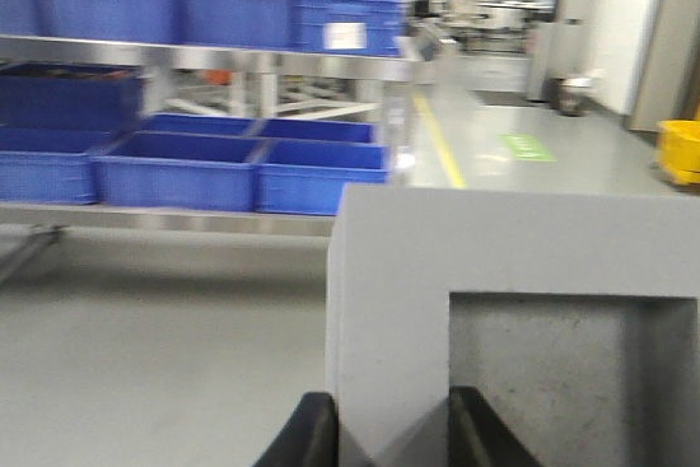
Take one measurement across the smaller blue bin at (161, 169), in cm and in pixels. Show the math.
True size ~ 47.6 cm
Edge pixels: (96, 167), (253, 174)
Size in the image = sqrt((253 - 96)**2 + (174 - 167)**2) = 157 px
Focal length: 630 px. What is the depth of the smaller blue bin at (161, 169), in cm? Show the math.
Depth = focal length * true size / size in the image = 630 * 47.6 / 157 = 191.0 cm
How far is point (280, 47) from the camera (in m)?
1.90
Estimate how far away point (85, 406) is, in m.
1.69
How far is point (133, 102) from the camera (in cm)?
238.4
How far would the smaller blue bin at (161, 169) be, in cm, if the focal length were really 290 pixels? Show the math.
Depth = focal length * true size / size in the image = 290 * 47.6 / 157 = 87.9 cm
